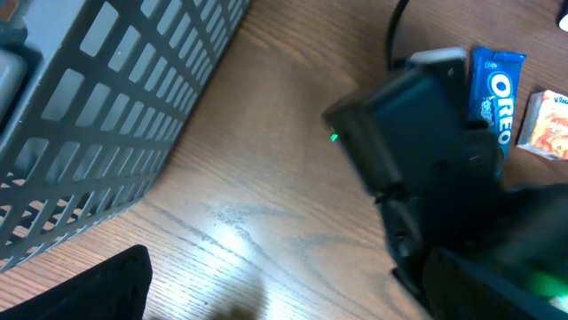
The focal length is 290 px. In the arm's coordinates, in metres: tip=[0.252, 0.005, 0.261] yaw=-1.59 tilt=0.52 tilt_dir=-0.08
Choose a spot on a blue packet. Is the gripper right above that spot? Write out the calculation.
Blue packet: pixel (498, 65)
Where the gripper would land: (277, 201)
Offset right in the picture ~ 0.276 m
Offset up in the picture ~ 0.172 m
Picture right, in the arm's axes = (cos(yaw), sin(yaw)) = (cos(-1.59), sin(-1.59)) = (-0.019, -1.000)
Picture up, in the arm's axes = (-sin(yaw), cos(yaw)) = (1.000, -0.019)
Move = offset right * picture right + offset up * picture up = 0.276 * (-0.019, -1.000) + 0.172 * (1.000, -0.019) = (0.167, -0.279) m
Goal = tip + move = (0.252, 0.005) + (0.167, -0.279) = (0.419, -0.274) m
Distance to move = sqrt(0.167**2 + (-0.279)**2) = 0.325 m
Lined up (within 0.02 m)? 0.325 >= 0.02, so no
